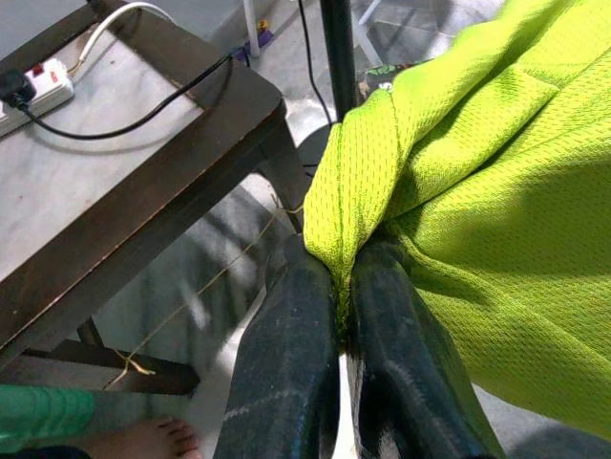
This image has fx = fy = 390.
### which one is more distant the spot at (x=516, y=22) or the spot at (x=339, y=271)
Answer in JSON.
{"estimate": "spot at (x=516, y=22)"}

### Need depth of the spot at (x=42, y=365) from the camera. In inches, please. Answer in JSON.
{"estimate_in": 15.5}

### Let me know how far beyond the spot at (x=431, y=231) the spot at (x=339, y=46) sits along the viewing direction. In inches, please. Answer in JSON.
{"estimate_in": 18.5}

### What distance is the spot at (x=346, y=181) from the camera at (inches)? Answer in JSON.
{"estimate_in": 3.1}

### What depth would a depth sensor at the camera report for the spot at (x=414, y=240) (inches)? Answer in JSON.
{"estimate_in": 3.8}

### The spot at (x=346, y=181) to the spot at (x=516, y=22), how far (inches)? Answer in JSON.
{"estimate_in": 2.8}

